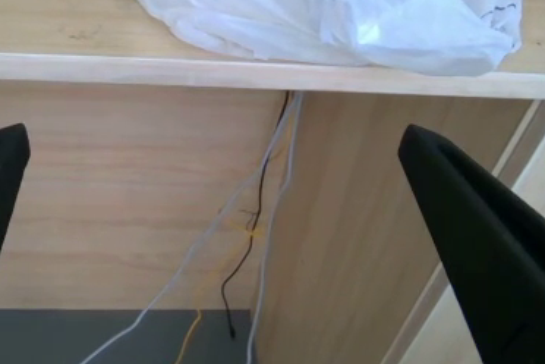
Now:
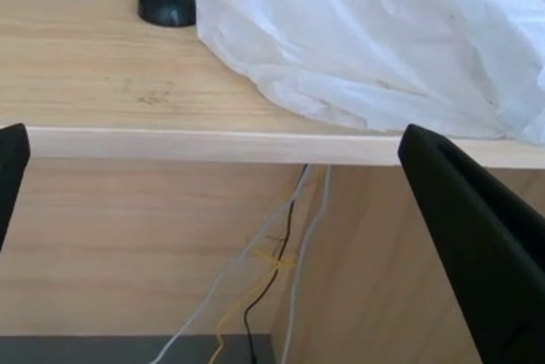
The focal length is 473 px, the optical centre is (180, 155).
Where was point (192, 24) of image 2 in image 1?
out of view
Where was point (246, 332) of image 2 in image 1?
[225, 307]
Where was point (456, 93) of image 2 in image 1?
[306, 19]
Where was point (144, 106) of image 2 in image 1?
[74, 42]
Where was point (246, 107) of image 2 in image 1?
[159, 44]
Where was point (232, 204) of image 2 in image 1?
[205, 178]
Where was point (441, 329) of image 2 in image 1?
[376, 275]
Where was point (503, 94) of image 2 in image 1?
[317, 8]
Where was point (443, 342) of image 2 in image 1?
[377, 287]
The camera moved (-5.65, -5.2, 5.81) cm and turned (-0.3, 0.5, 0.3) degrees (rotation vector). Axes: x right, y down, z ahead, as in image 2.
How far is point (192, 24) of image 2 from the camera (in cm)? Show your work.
Same point in image 1: out of view, so can't triangulate
Estimated depth ≈ 35.9 cm
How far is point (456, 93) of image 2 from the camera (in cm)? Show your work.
Same point in image 1: (306, 19)
Lens distortion: small
Without the rotation = (306, 19) rotated by (0.3, -0.5, -0.3) degrees = (301, 16)
Disparity in x = 301 - 456 = -155 px
Pixels from centre = 301 - 180 = 121 px
Depth = (focal length × move right - pixels from centre × move ahead) / disparity = (473 × (-5.65) - 121 × 5.81) / (-155) = (-2672.45 - 703.01) / (-155) = -3375.46 / (-155) = 21.8 cm
